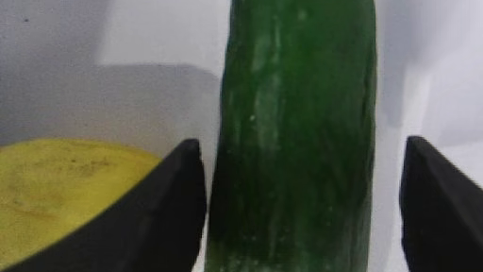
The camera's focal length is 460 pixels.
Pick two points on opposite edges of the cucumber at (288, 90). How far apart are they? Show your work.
Physical size: about 3.7 cm
Opposite edges: (222, 86), (374, 97)
Apparent size = sqrt((374 - 222)^2 + (97 - 86)^2) = 152 px
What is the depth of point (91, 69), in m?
0.153
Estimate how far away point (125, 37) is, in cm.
15.0
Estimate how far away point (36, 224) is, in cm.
11.5
